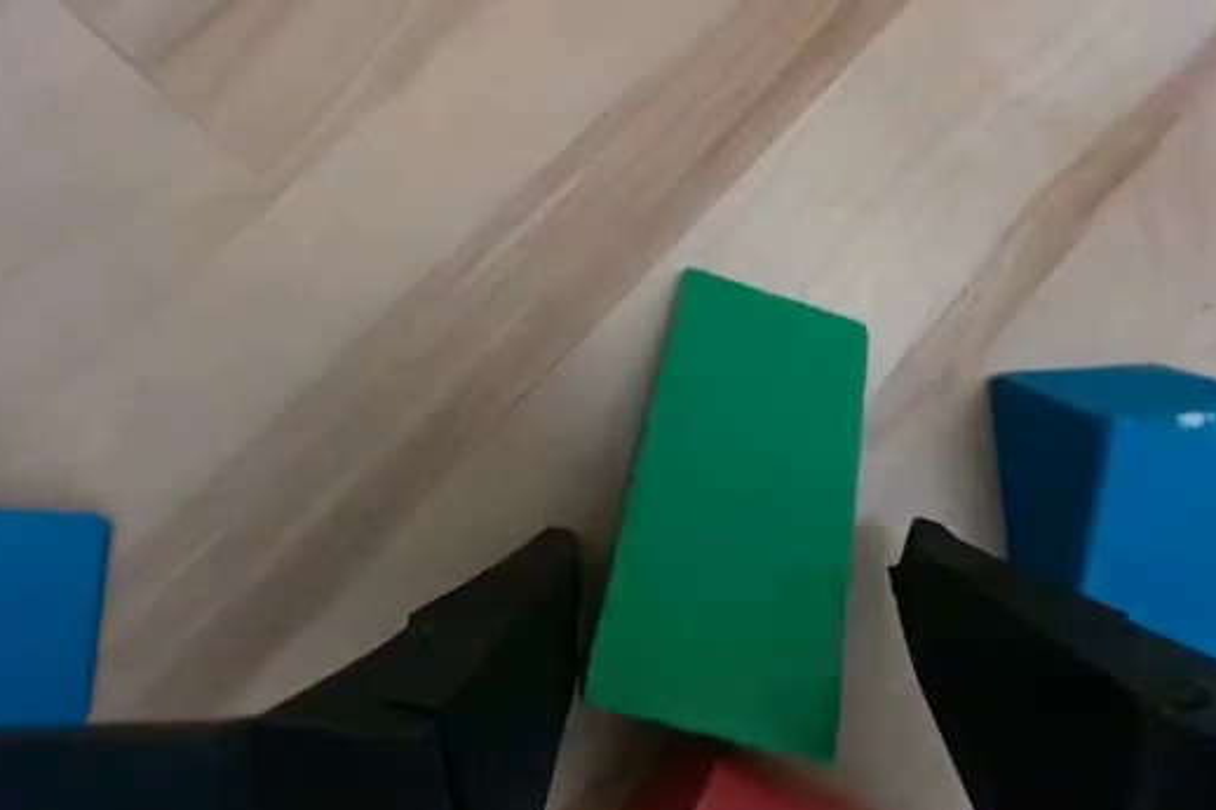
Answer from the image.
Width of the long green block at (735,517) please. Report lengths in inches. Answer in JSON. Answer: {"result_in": 1}
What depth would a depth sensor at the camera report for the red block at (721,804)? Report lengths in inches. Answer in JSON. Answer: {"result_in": 3}
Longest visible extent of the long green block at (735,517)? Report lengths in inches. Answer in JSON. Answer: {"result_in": 2}
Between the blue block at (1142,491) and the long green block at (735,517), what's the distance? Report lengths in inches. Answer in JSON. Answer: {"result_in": 2}
